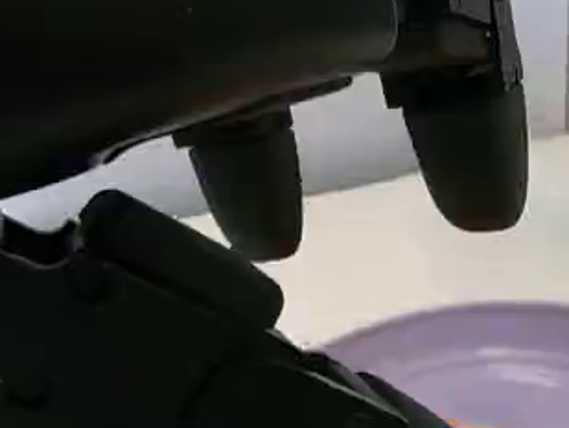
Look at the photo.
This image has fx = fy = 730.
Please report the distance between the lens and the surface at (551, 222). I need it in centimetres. Around 39.3 centimetres
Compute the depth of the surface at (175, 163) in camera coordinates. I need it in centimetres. Around 48.5 centimetres
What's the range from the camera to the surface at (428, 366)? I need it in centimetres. Around 28.5 centimetres
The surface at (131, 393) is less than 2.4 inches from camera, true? No
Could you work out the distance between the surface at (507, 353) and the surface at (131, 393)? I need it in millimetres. Around 220 millimetres
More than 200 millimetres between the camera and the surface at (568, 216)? Yes
